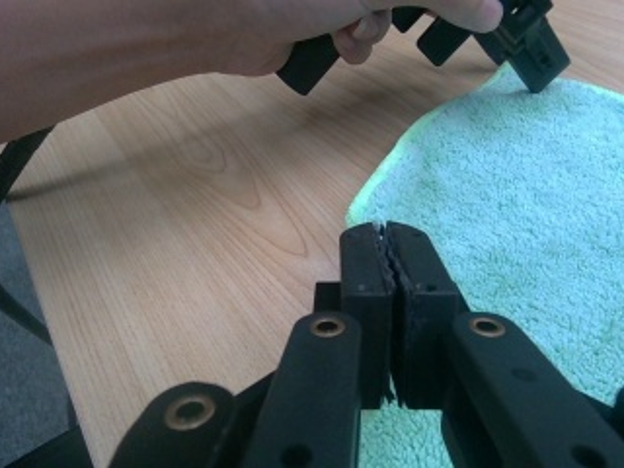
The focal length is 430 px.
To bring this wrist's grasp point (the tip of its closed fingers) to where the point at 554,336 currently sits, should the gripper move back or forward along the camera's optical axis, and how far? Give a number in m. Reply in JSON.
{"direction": "forward", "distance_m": 0.033}

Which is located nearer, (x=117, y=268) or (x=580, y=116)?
(x=117, y=268)

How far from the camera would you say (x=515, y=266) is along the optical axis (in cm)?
16.6

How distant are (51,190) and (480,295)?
223 mm

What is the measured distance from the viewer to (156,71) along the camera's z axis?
18.6 centimetres

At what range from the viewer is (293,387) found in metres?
0.058

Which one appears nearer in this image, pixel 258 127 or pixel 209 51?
pixel 209 51

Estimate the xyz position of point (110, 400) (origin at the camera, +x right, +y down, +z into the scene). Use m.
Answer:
(-0.070, 0.058, 0.152)

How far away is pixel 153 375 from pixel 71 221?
0.343 ft

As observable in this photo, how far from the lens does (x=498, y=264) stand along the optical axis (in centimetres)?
16.8

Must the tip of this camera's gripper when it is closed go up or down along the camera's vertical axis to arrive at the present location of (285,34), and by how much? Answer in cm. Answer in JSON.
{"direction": "up", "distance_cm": 9.2}

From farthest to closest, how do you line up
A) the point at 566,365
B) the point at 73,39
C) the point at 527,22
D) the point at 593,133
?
the point at 593,133 → the point at 527,22 → the point at 73,39 → the point at 566,365

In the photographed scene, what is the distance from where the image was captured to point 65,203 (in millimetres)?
228

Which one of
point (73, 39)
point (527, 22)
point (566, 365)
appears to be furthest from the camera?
point (527, 22)

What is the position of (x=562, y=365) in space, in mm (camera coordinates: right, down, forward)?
(85, 45, 137)

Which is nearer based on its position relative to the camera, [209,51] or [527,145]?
[209,51]

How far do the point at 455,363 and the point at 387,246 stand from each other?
0.036 metres

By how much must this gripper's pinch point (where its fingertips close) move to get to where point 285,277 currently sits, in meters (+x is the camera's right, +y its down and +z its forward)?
(-0.028, 0.012, 0.066)

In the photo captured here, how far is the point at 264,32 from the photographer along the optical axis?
0.179 metres

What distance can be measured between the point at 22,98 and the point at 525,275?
210 millimetres

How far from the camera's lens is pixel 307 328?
0.070 m

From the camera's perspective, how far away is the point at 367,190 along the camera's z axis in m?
0.203

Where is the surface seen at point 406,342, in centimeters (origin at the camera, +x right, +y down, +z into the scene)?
(1.7, 2.0, 7.5)

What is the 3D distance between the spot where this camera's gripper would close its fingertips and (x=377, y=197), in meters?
0.092

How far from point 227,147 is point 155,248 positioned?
7.6cm

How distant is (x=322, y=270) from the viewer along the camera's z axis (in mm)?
178
